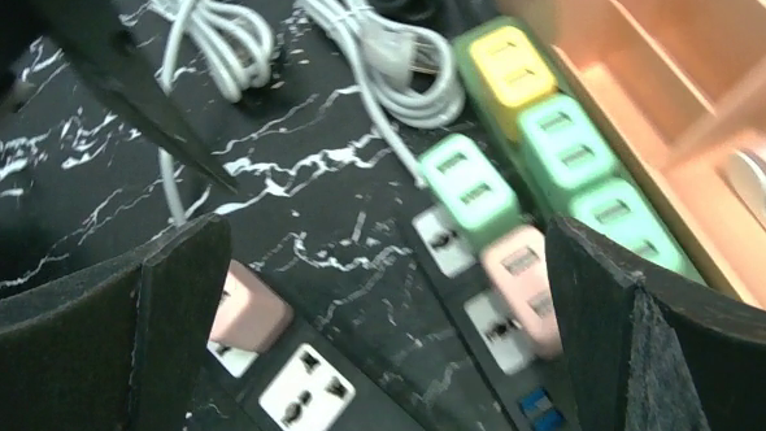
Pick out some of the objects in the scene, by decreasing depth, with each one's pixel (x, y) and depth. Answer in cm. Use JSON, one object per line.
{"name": "yellow plug adapter", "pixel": [514, 75], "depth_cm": 24.8}
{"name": "pink plug adapter", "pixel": [249, 316], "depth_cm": 23.4}
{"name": "pink plug adapter", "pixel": [514, 264], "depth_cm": 21.0}

